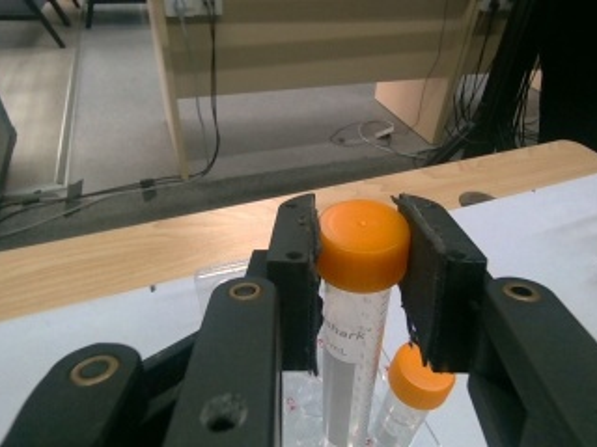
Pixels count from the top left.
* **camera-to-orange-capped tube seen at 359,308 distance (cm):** 10.0
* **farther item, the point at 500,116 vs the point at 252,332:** point at 500,116
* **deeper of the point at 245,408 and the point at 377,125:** point at 377,125
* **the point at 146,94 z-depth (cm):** 218.3
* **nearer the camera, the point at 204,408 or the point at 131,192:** point at 204,408
